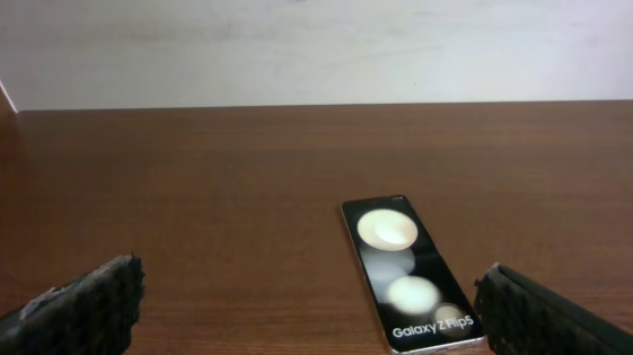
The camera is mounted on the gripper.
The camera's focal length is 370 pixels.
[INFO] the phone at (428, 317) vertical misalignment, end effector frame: 15 cm down
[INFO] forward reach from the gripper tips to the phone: 11 cm
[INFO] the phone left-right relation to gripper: right
